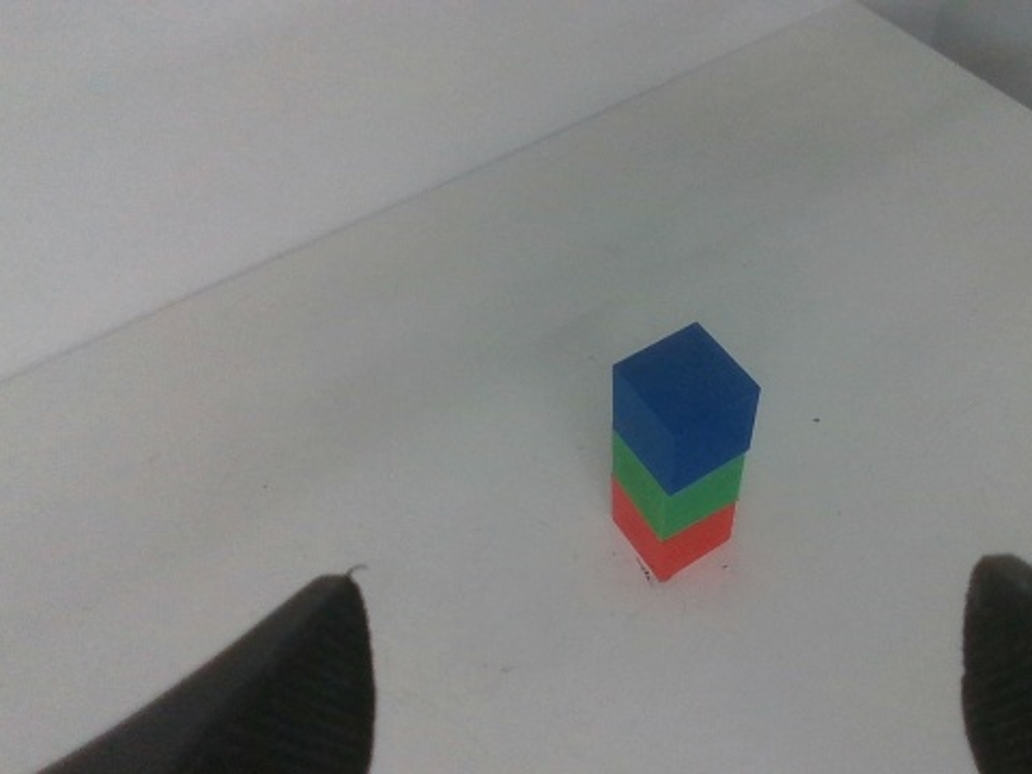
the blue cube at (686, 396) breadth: 6.8 centimeters.
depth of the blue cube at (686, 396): 44.6 centimeters.
